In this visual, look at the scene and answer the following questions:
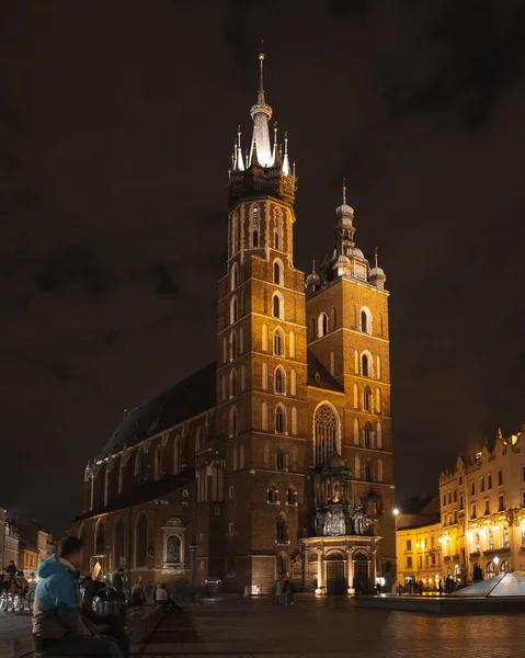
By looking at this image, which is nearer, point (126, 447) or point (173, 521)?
point (173, 521)

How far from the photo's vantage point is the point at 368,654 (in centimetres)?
1337

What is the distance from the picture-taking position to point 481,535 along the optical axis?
5881cm

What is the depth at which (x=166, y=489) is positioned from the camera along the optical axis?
6175 centimetres

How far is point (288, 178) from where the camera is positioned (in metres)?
63.2

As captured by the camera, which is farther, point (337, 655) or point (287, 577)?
point (287, 577)

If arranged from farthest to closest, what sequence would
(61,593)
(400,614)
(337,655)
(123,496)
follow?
(123,496) > (400,614) > (337,655) > (61,593)

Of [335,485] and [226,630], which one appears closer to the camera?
[226,630]

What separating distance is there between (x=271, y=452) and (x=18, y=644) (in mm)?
44907

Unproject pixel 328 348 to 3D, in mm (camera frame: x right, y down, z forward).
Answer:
(4977, 1452, 63000)

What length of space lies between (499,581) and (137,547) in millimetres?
38695

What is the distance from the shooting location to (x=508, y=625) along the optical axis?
1966 cm

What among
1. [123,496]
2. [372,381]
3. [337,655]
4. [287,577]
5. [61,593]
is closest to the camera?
[61,593]

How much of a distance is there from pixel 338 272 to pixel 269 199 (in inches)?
330

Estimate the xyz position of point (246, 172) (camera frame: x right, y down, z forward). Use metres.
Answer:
(-1.24, -11.78, 62.81)

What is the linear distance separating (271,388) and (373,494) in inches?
431

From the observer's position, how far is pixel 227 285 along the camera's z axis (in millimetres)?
60875

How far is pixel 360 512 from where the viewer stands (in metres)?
52.6

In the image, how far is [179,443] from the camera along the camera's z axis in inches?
2657

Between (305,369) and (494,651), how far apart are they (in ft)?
146

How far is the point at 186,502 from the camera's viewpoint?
2349 inches

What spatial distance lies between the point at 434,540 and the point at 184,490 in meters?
26.2

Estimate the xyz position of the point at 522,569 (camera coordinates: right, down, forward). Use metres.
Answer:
(16.17, 14.97, 51.81)
